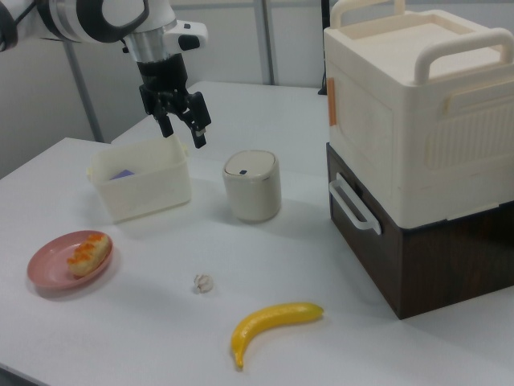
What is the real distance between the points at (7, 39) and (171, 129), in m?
0.325
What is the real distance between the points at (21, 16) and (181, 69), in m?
0.243
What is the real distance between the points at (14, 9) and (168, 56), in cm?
22.7
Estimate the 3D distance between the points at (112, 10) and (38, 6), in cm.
11.9
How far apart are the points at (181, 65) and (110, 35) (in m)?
0.150
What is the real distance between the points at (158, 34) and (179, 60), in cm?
6.2
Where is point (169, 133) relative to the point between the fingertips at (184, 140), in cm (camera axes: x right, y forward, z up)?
-3.1, 2.5, 1.6
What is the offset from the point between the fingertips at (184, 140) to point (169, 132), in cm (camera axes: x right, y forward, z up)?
-3.2, 2.3, 1.8
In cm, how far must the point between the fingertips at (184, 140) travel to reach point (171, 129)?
4.5
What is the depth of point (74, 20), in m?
0.659
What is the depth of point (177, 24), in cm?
77.8
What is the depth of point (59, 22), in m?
0.682
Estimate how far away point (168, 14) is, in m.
0.755
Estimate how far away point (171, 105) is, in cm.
83.2
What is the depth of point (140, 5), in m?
0.694
